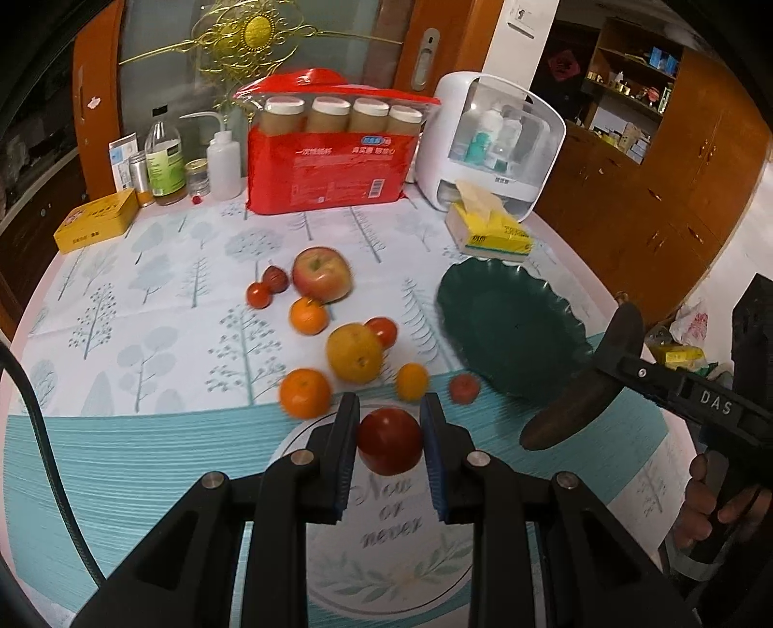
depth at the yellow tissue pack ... 439 mm.
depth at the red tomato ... 104 mm.
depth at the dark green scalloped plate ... 365 mm.
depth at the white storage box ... 494 mm.
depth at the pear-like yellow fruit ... 257 mm.
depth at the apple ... 302 mm.
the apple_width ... 64 mm.
